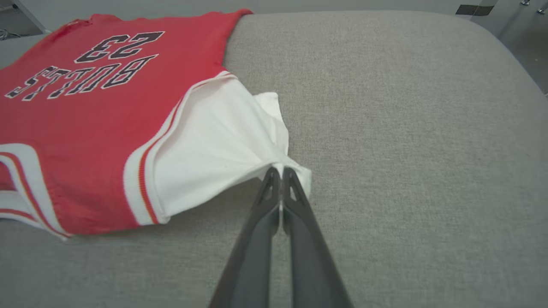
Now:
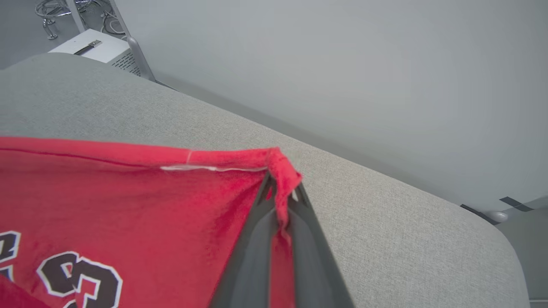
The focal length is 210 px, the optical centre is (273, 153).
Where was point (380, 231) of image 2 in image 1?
[322, 31]
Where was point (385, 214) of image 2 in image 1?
[324, 21]
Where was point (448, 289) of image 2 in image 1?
[412, 51]
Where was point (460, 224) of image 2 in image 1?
[410, 12]
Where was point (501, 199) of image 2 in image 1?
[458, 11]
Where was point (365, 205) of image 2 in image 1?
[301, 21]
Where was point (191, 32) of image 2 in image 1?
out of view
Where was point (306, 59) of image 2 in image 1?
out of view
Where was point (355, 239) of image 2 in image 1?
[295, 43]
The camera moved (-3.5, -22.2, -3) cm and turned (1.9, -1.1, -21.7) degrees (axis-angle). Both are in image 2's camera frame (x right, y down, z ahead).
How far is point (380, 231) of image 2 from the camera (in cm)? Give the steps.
Same point in image 1: (322, 31)
Lens distortion: small
With the camera's turn undone = (322, 31) rotated by (-1.9, 1.1, 21.7) degrees = (365, 66)
Disparity in y = 66 - 231 = -165 px
Pixels from centre = 66 - 153 = -87 px
Depth = (focal length · move down - pixels from centre · move ahead) / disparity = (210 · (-22.2) - (-87) · (-3)) / (-165) = (-4662 - 261) / (-165) = -4923 / (-165) = 29.8 cm
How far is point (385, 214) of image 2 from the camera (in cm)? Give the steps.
Same point in image 1: (324, 21)
Lens distortion: small
With the camera's turn undone = (324, 21) rotated by (-1.9, 1.1, 21.7) degrees = (371, 58)
Disparity in y = 58 - 214 = -156 px
Pixels from centre = 58 - 153 = -95 px
Depth = (focal length · move down - pixels from centre · move ahead) / disparity = (210 · (-22.2) - (-95) · (-3)) / (-156) = (-4662 - 285) / (-156) = -4947 / (-156) = 31.7 cm
